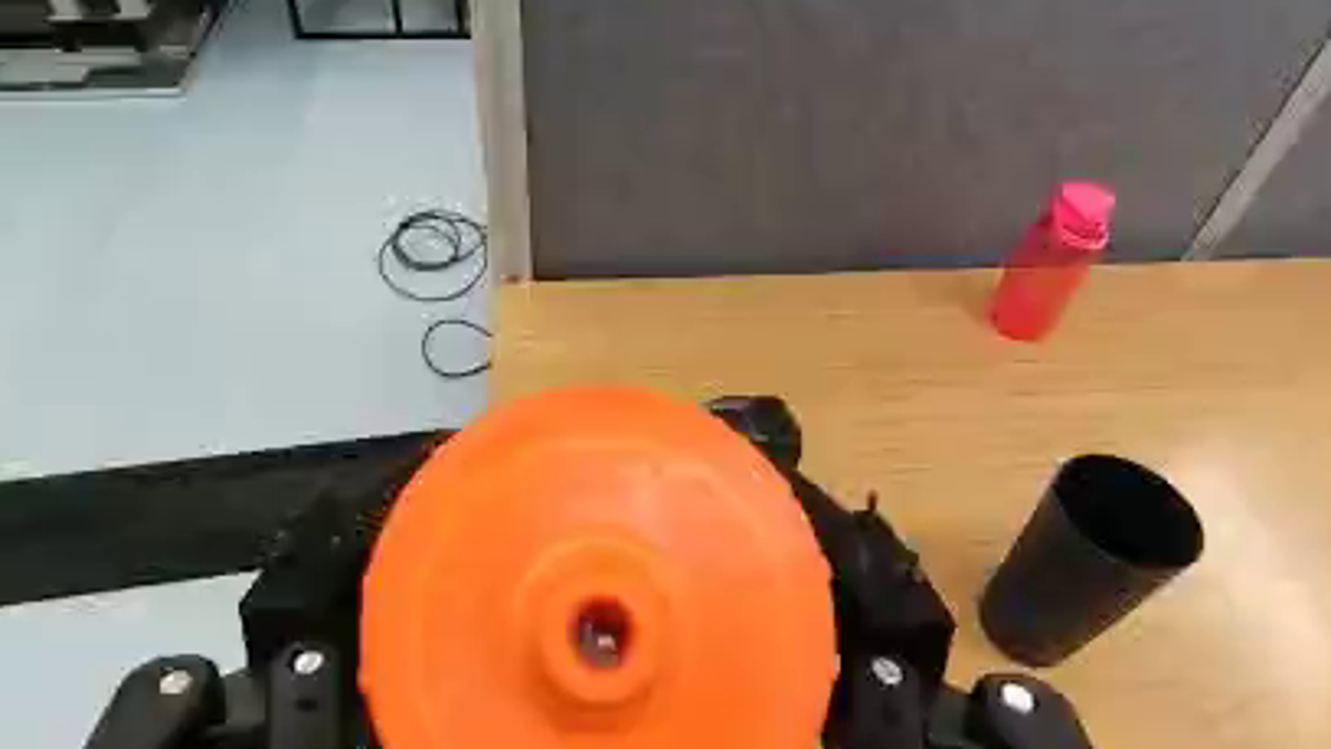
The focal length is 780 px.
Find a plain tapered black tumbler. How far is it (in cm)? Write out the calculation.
Pixel: (1048, 603)
Endpoints: (997, 644), (1163, 477)
Apparent span = sqrt((1163 - 997)**2 + (644 - 477)**2) = 235 px
Physical span ~ 17.0 cm
Depth = focal length * physical span / apparent span = 780 * 17.0 / 235 = 56.4 cm
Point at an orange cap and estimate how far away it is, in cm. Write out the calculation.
Pixel: (600, 613)
Endpoints: (361, 642), (832, 642)
Apparent span = 832 - 361 = 471 px
Physical span ~ 6.7 cm
Depth = focal length * physical span / apparent span = 780 * 6.7 / 471 = 11.1 cm
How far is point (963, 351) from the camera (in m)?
0.821
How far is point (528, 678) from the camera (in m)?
0.102
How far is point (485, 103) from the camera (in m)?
0.724
